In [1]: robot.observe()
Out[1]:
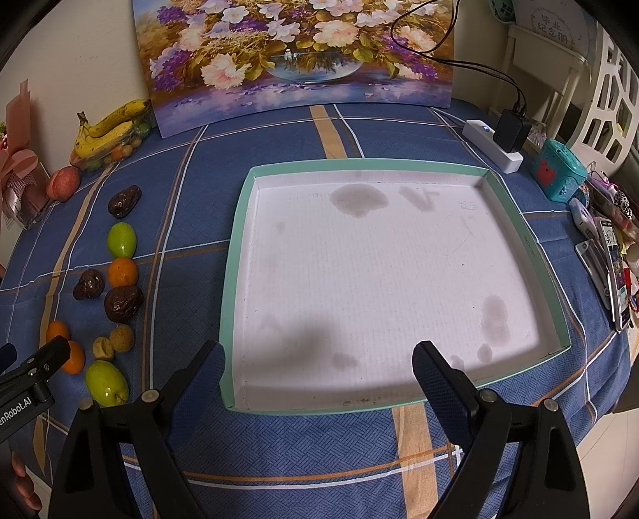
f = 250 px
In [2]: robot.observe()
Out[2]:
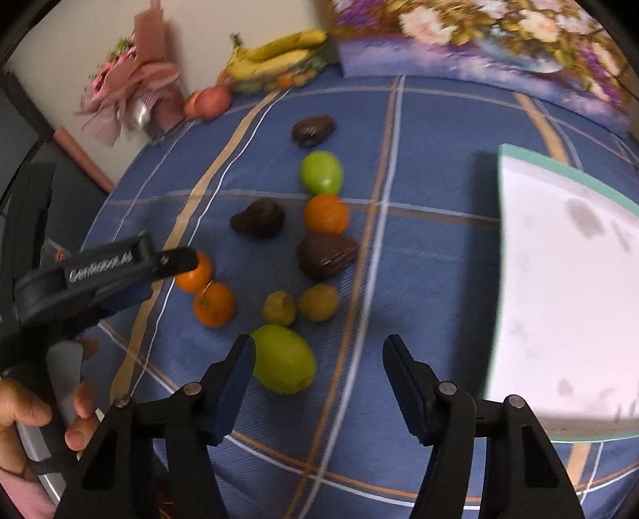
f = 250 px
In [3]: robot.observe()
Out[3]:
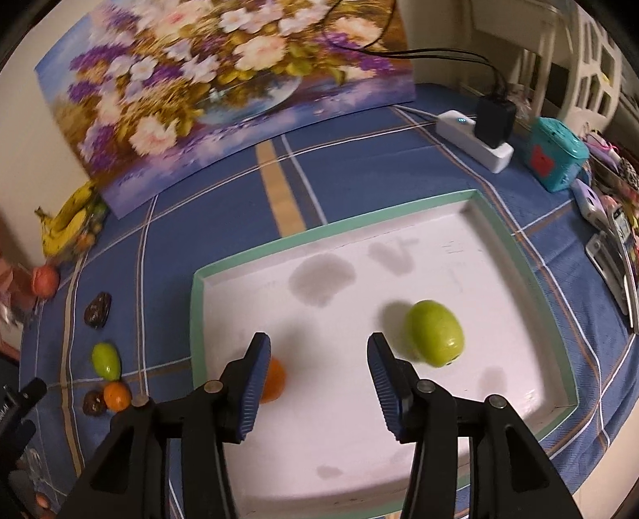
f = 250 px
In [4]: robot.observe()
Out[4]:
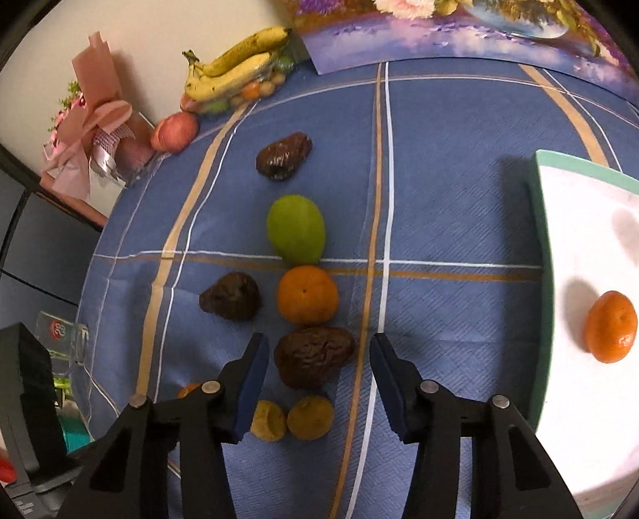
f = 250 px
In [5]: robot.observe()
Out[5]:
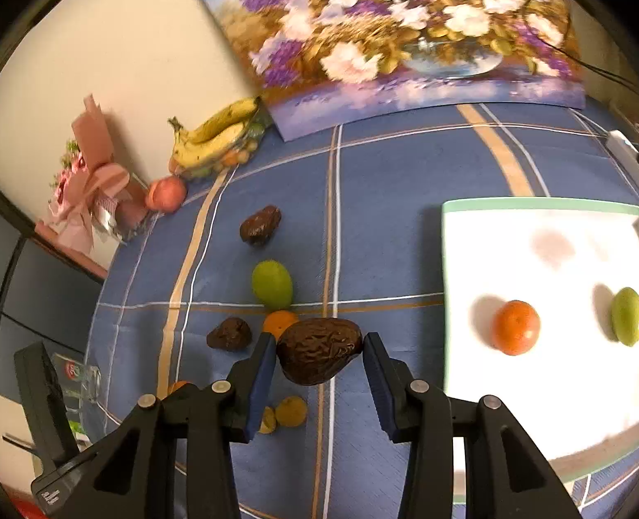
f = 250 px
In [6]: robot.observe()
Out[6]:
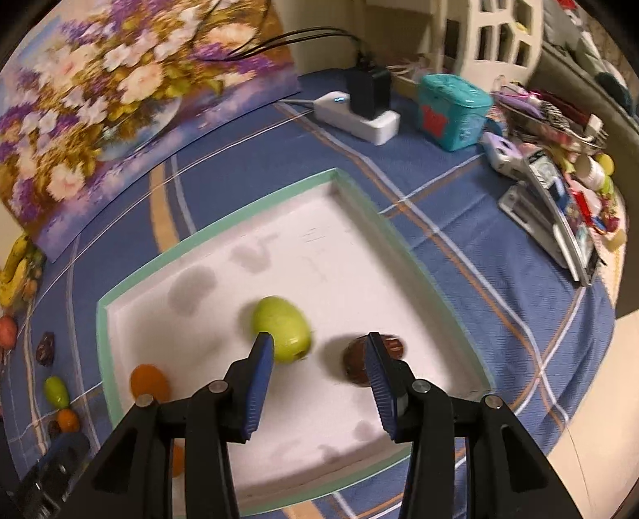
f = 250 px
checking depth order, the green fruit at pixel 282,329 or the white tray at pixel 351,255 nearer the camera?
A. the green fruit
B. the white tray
A
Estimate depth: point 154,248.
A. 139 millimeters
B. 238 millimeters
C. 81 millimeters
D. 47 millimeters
B
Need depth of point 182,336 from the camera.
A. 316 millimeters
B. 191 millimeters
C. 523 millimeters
B
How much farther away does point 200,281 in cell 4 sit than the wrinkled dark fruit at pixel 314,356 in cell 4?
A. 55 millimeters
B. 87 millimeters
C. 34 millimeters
B
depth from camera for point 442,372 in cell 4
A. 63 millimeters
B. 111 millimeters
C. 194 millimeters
B
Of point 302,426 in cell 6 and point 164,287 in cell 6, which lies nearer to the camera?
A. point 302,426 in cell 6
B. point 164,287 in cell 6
A
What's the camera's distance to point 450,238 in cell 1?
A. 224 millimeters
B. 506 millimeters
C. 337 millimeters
A
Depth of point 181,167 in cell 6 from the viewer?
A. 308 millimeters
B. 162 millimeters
A
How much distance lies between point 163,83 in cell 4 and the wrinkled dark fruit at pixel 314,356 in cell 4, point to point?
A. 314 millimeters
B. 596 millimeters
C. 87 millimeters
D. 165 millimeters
B
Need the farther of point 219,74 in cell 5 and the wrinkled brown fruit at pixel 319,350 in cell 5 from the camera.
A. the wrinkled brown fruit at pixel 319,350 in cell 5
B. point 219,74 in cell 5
B
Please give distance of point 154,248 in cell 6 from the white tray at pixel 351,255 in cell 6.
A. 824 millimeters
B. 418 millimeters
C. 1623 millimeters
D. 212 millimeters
D
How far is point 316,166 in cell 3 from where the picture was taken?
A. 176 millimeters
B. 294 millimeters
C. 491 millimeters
B
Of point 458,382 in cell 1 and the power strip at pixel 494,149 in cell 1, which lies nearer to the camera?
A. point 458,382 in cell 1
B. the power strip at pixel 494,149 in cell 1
A
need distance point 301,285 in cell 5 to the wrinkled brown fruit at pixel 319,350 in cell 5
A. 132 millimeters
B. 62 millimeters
A
